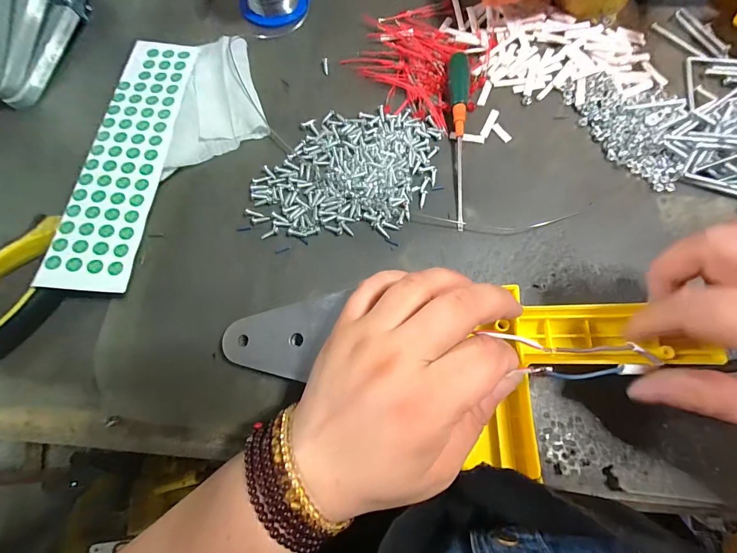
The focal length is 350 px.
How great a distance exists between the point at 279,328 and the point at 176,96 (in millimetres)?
214

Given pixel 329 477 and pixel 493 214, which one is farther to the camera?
pixel 493 214

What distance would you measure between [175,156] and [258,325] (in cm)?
15.4

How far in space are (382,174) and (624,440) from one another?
0.236m

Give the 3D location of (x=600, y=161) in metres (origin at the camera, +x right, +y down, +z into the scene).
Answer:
(0.180, -0.089, 0.270)

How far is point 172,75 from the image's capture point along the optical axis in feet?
0.957

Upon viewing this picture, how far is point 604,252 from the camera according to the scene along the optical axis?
24.5 centimetres

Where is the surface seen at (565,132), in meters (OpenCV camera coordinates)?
(0.157, -0.115, 0.279)

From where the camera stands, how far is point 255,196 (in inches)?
10.39

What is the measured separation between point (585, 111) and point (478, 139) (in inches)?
3.54

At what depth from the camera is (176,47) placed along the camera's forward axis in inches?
12.01

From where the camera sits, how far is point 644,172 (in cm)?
26.4

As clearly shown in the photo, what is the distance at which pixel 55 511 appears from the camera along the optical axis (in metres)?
0.889

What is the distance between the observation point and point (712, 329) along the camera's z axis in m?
0.147

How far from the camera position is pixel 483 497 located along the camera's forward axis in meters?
0.204

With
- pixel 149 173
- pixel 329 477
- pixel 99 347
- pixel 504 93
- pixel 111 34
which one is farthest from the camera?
pixel 111 34

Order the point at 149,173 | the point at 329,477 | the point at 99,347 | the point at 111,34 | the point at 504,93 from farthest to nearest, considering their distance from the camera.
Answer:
the point at 111,34 → the point at 504,93 → the point at 149,173 → the point at 99,347 → the point at 329,477

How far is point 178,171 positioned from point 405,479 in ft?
0.862

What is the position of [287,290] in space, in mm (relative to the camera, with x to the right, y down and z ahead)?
(-57, 10, 245)

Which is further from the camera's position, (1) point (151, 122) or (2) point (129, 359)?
(1) point (151, 122)

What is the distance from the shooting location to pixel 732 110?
0.258 meters

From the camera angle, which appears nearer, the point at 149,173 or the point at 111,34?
the point at 149,173

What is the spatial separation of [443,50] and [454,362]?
0.897 ft
